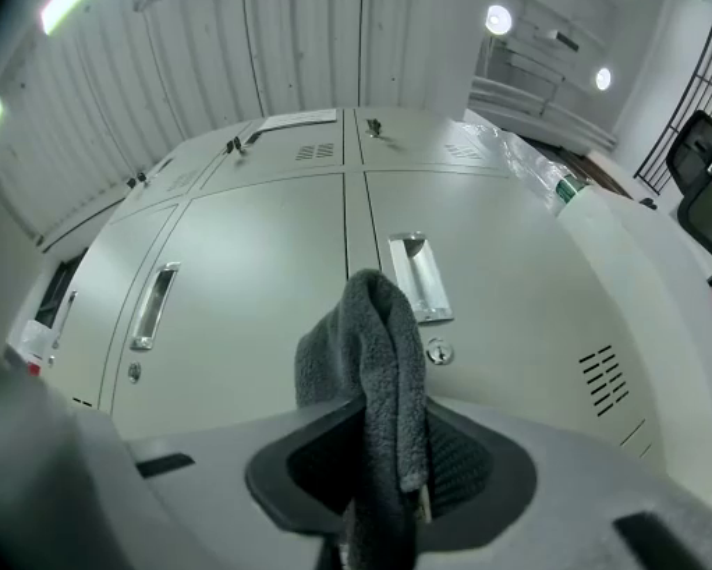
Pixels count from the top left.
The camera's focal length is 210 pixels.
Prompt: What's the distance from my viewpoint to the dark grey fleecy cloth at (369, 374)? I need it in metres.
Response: Roughly 0.095 m.

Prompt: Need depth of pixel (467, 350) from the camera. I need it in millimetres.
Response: Roughly 149 mm from the viewpoint.

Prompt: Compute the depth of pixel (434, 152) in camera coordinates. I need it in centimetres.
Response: Somewhere near 35.1 cm.

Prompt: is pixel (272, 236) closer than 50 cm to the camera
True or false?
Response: true

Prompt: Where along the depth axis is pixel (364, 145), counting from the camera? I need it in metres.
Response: It's about 0.371 m away.

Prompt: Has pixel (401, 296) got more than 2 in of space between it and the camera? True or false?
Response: true

